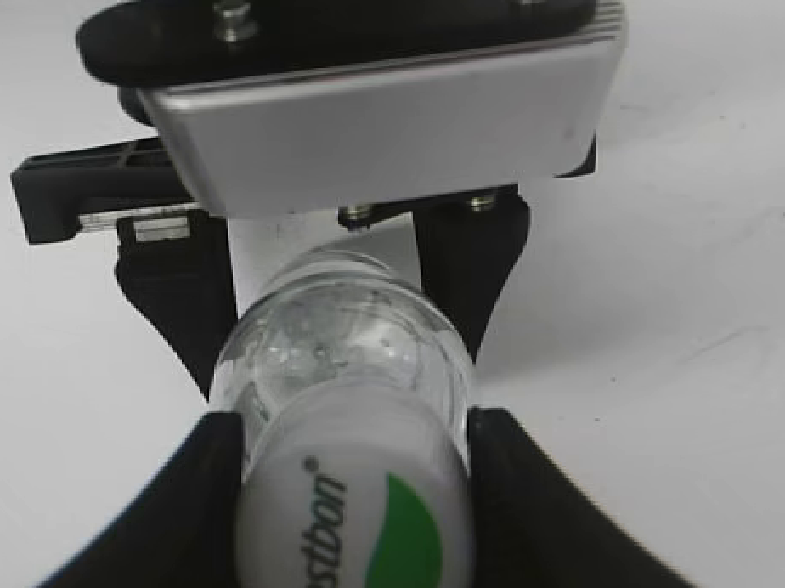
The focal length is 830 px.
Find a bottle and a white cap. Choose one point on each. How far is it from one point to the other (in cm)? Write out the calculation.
Bottle: pixel (386, 515), depth ≈ 9.8 cm
White cap: pixel (355, 541), depth ≈ 9.8 cm
Gap in the image plane ≈ 0.5 cm
Depth gap = 9.8 - 9.8 = 0.0 cm
Distance = sqrt(gap in the image plane^2 + depth gap^2) = sqrt(0.5^2 + 0.0^2) = 0.5 cm
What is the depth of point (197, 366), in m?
0.212
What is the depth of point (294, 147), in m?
0.124
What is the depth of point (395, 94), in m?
0.120
